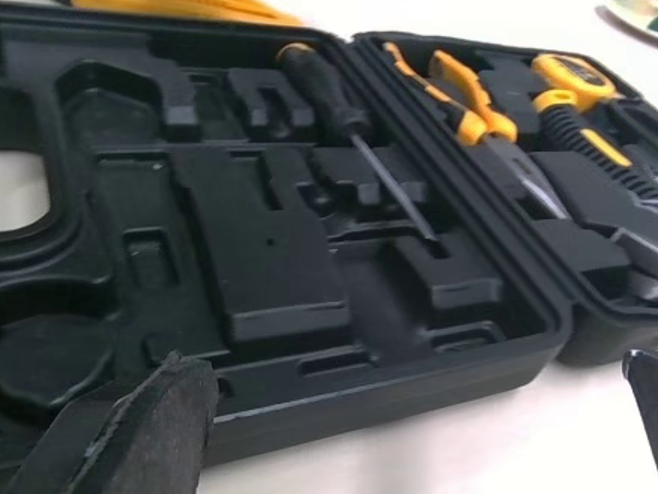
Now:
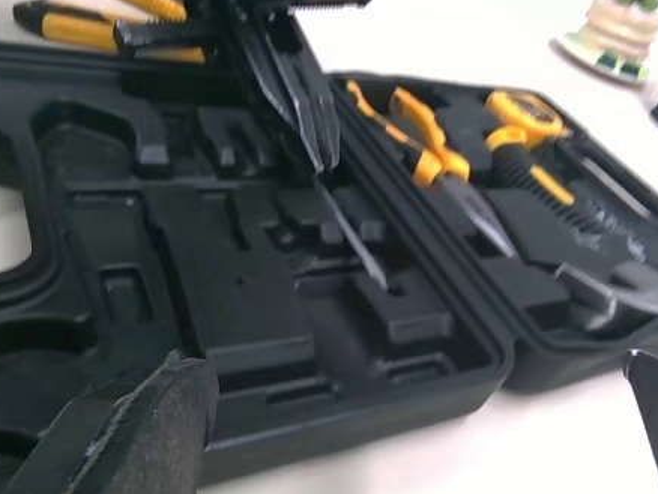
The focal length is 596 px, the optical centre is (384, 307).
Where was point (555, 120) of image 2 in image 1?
[606, 83]
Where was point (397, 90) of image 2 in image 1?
[437, 52]
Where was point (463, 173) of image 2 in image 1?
[509, 134]
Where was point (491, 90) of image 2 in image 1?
[537, 53]
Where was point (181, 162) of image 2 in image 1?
[210, 124]
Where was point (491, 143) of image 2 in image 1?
[539, 105]
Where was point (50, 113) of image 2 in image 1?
[76, 76]
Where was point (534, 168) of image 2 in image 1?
[585, 131]
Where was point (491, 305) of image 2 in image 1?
[544, 270]
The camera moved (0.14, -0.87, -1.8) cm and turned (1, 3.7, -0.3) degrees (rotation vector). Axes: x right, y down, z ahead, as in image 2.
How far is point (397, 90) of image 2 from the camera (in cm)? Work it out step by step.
In image 1: (437, 52)
Lens distortion: small
Corrected for the turn = (437, 52) rotated by (-1, -3.7, 0.3) degrees = (399, 65)
Parallax in y = 65 - 90 = -25 px
Pixels from centre = 65 - 307 = -242 px
Depth = (focal length * move down - pixels from centre * move ahead) / parallax = (596 * (-0.87) - (-242) * (-1.8)) / (-25) = (-518.52 - 435.6) / (-25) = -954.12 / (-25) = 38.2 cm
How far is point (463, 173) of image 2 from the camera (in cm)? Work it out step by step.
In image 1: (509, 134)
Lens distortion: small
Corrected for the turn = (509, 134) rotated by (-1, -3.7, 0.3) degrees = (470, 148)
Parallax in y = 148 - 173 = -25 px
Pixels from centre = 148 - 307 = -159 px
Depth = (focal length * move down - pixels from centre * move ahead) / parallax = (596 * (-0.87) - (-159) * (-1.8)) / (-25) = (-518.52 - 286.2) / (-25) = -804.72 / (-25) = 32.2 cm
